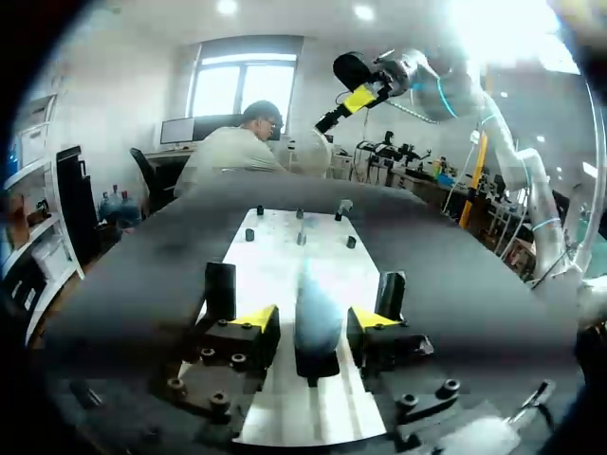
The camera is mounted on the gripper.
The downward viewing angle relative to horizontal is 25 deg.
